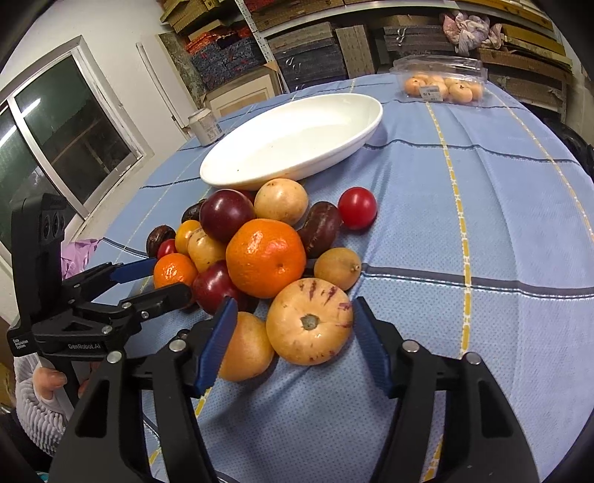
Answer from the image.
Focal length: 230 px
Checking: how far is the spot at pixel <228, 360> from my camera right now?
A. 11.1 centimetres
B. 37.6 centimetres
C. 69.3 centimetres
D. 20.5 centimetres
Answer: A
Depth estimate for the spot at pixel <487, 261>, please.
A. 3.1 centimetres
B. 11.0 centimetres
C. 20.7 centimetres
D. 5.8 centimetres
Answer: B
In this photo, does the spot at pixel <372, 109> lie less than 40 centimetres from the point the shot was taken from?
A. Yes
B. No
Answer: A
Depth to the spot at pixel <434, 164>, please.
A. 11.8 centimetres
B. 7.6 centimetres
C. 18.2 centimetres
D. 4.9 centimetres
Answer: C
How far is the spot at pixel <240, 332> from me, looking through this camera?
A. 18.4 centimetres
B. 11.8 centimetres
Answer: B
